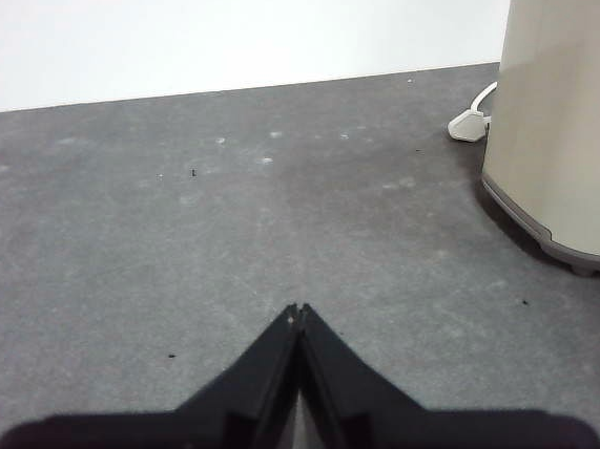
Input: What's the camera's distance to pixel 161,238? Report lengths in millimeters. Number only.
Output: 389
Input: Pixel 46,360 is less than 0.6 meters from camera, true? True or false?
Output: True
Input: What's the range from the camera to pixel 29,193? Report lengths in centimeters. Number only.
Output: 47.0
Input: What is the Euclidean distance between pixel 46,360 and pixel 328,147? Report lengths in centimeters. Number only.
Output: 34.6
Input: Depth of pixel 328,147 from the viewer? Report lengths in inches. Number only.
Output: 20.8
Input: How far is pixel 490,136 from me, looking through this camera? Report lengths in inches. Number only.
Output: 15.1
